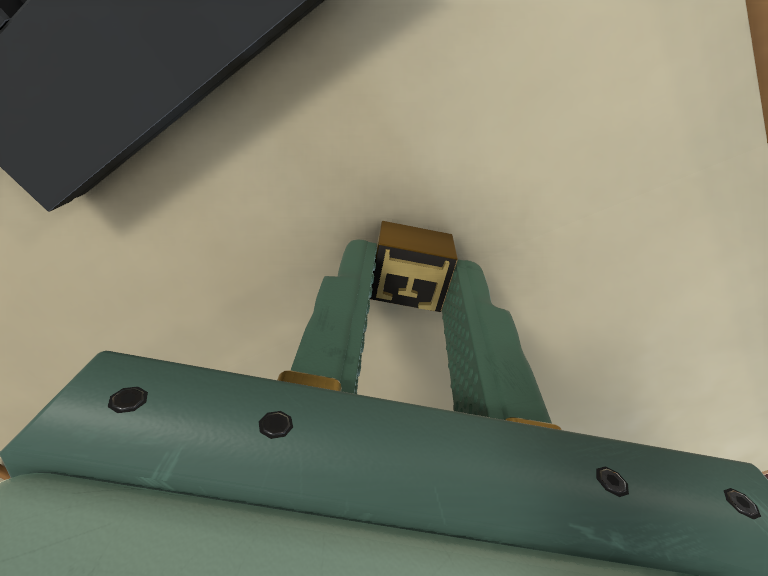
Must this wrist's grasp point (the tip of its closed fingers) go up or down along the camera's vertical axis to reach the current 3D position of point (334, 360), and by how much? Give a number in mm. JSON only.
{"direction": "down", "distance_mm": 21}

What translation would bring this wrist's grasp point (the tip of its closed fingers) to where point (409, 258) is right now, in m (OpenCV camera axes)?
(-0.001, -0.005, -0.012)

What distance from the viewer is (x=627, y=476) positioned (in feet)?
0.20

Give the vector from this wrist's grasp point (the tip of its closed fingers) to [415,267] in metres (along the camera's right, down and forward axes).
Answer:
(0.001, -0.002, -0.012)

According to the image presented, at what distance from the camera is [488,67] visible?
12.8 cm

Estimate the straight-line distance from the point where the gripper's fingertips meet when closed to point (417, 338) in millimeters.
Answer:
44

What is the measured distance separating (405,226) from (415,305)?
3.0cm

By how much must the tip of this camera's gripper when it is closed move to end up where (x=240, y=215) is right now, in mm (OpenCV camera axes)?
(-66, -23, 7)

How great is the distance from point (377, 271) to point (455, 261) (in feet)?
0.09

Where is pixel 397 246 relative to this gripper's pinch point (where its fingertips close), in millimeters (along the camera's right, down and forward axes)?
(-5, -9, -13)

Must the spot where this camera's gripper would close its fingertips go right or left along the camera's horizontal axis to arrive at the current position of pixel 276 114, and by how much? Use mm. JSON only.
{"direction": "left", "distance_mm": 46}

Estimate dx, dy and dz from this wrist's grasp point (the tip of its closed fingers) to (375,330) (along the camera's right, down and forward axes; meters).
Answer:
(-0.014, 0.025, 0.032)

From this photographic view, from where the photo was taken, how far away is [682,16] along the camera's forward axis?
0.12 meters

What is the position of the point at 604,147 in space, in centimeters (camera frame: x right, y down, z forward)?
(7.5, -4.8, 13.9)

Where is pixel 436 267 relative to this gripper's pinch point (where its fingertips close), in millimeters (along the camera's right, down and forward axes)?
(8, -2, -11)

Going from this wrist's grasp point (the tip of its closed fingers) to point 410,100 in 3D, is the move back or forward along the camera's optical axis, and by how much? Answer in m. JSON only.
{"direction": "back", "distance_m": 0.018}

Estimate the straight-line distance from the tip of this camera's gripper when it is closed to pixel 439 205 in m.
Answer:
0.03

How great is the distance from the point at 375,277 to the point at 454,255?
29mm

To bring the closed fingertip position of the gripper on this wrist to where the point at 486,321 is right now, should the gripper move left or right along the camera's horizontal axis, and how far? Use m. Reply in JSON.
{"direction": "right", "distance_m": 0.019}

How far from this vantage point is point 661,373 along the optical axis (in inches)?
7.43
